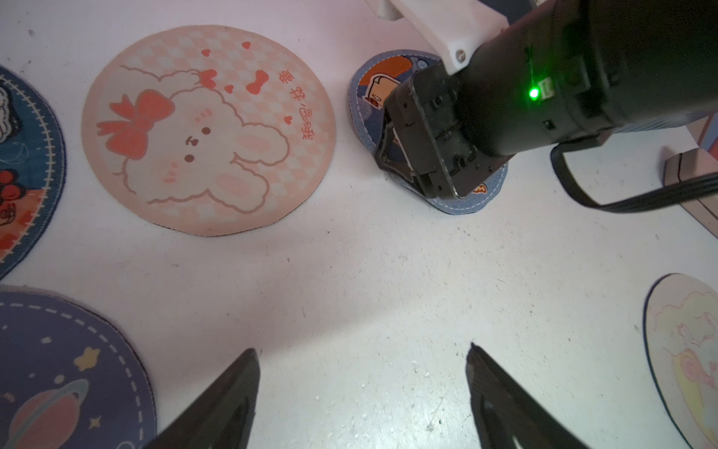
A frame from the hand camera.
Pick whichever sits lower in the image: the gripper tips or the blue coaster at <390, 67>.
In the image, the gripper tips appear lower than the blue coaster at <390, 67>.
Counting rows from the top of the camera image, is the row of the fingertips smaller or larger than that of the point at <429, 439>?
The row number is smaller for the fingertips.
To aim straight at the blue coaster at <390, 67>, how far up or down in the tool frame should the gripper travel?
I'd say 103 mm up.
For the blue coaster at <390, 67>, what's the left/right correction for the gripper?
Roughly 32 mm right for the blue coaster at <390, 67>.
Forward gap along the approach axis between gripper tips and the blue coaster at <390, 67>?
238 mm.
